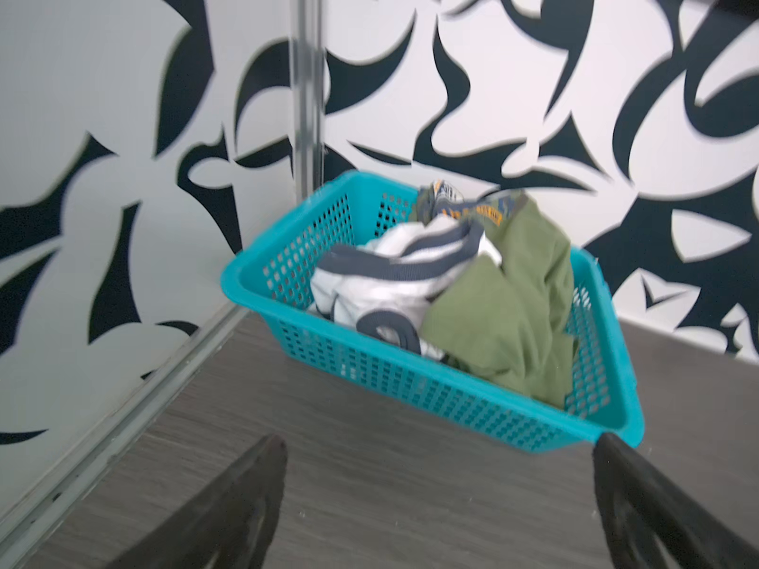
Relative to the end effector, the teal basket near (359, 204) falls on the left.
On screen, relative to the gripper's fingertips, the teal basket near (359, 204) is higher.
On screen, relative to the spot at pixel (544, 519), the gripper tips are higher.
